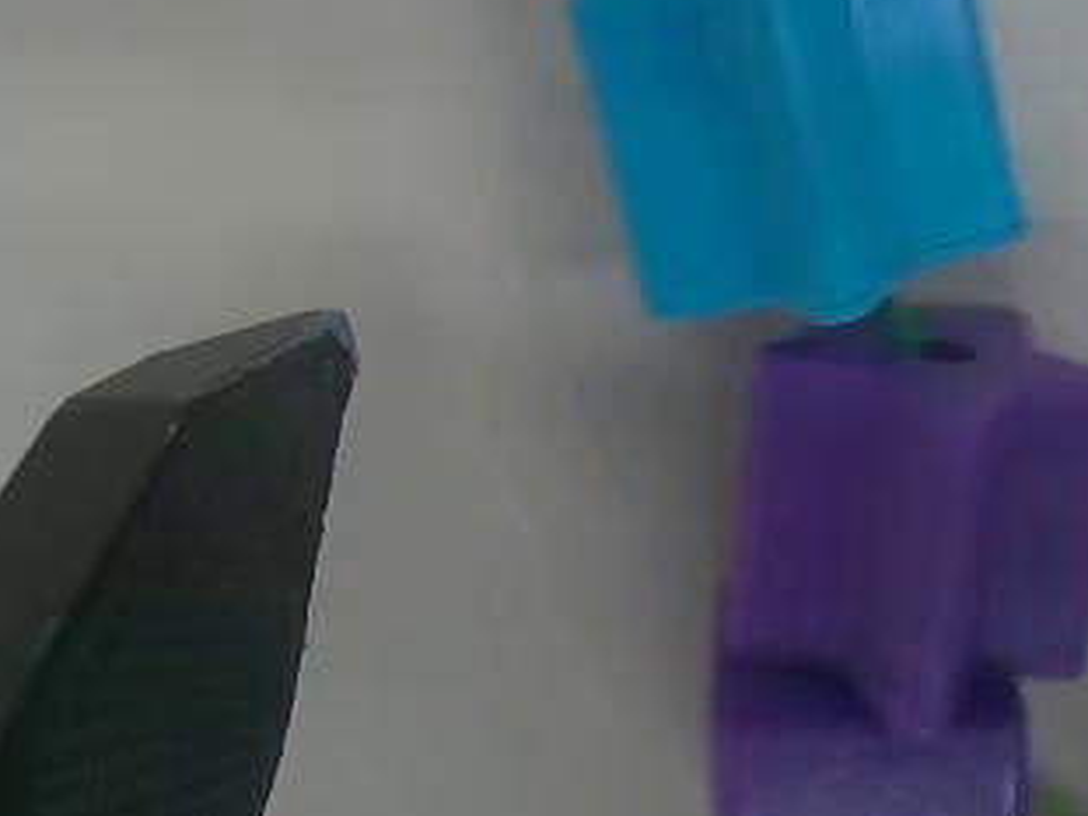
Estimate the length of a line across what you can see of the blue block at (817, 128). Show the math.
Physical size ≈ 3.2 cm
Opposite edges: (619, 179), (992, 85)
Size in the image = √((992 - 619)² + (179 - 85)²) = 385 px
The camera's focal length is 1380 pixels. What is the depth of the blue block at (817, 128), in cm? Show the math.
Distance = focal length · physical size / size in the image = 1380 · 3.2 / 385 = 11.5 cm
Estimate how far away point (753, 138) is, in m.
0.112
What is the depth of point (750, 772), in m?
0.115
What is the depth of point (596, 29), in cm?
11.5
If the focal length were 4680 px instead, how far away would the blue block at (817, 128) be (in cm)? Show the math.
Distance = focal length · physical size / size in the image = 4680 · 3.2 / 385 = 38.9 cm
